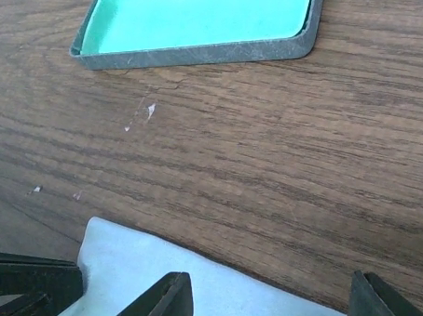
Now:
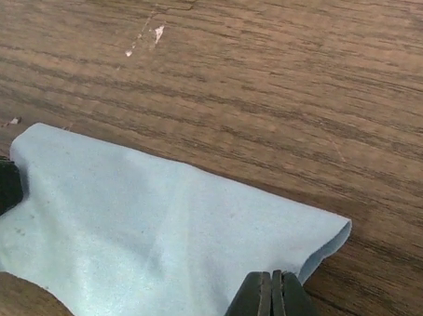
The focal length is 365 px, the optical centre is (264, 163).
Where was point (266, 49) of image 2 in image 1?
[236, 123]
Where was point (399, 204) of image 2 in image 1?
[340, 259]
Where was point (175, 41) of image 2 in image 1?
[164, 117]
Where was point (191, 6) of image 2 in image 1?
[177, 85]
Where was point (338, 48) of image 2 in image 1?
[294, 120]
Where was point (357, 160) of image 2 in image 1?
[307, 219]
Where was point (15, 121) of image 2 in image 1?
[37, 189]
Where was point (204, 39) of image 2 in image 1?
[187, 115]
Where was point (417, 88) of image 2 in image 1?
[358, 154]
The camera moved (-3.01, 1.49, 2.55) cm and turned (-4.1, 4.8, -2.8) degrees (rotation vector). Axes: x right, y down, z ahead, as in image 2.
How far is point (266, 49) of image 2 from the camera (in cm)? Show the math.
Same point in image 1: (236, 123)
Lens distortion: small
Corrected for the turn = (236, 123) rotated by (4.1, -4.8, 2.8) degrees = (207, 94)
Shift in x = 207 - 266 = -59 px
Pixels from centre = 207 - 264 = -57 px
Depth = (focal length × move right - pixels from centre × move ahead) / shift = (365 × (-3.01) - (-57) × 2.55) / (-59) = (-1098.65 - (-145.35)) / (-59) = -953.3 / (-59) = 16.2 cm
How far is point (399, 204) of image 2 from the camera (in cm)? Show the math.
Same point in image 1: (340, 259)
Lens distortion: small
Corrected for the turn = (340, 259) rotated by (4.1, -4.8, 2.8) degrees = (304, 233)
Shift in x = 304 - 399 = -95 px
Pixels from centre = 304 - 264 = 40 px
Depth = (focal length × move right - pixels from centre × move ahead) / shift = (365 × (-3.01) - 40 × 2.55) / (-95) = (-1098.65 - 102) / (-95) = -1200.65 / (-95) = 12.6 cm
